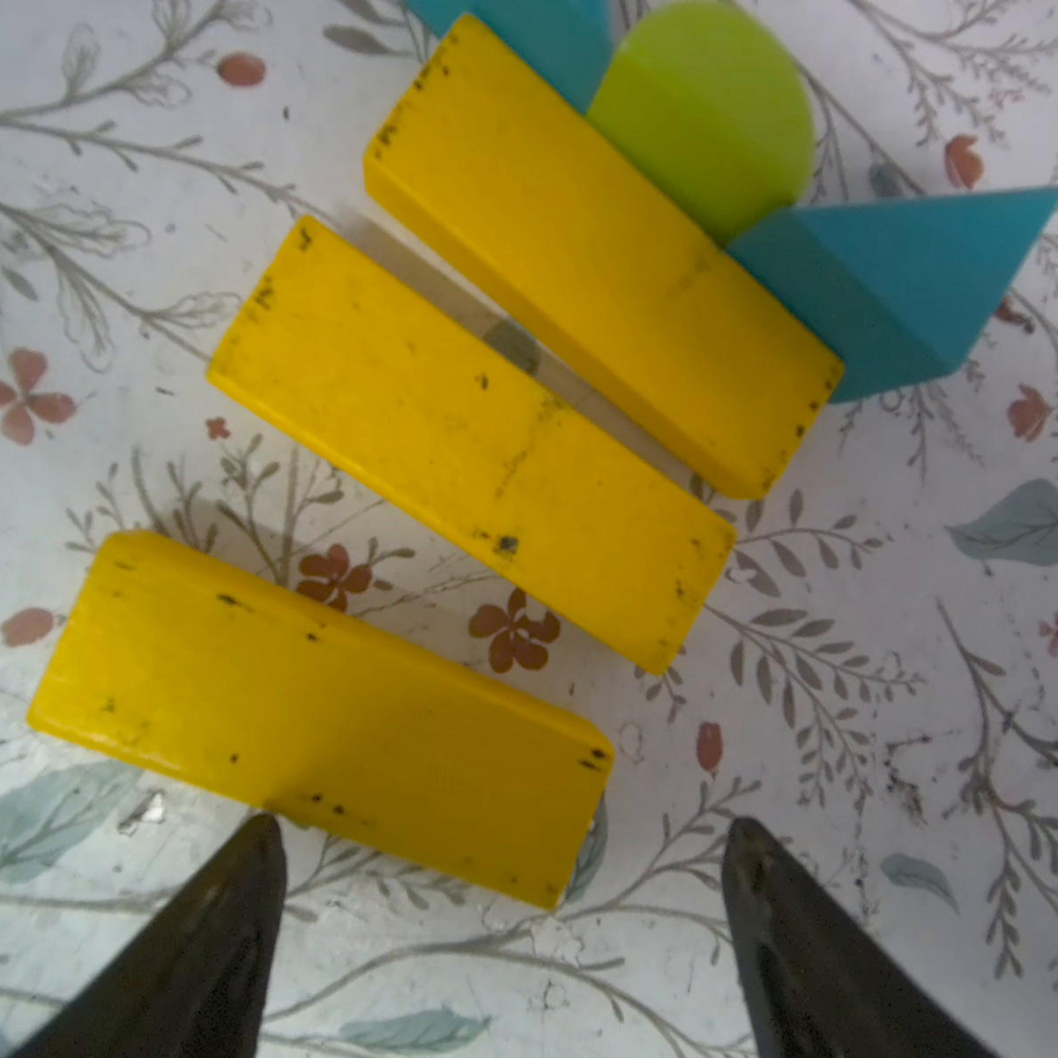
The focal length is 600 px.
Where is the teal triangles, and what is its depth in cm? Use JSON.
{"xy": [893, 283], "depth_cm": 9.8}
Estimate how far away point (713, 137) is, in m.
0.09
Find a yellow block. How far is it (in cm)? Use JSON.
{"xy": [472, 440], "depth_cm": 9.9}
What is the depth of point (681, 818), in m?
0.12
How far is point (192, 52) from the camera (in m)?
0.10
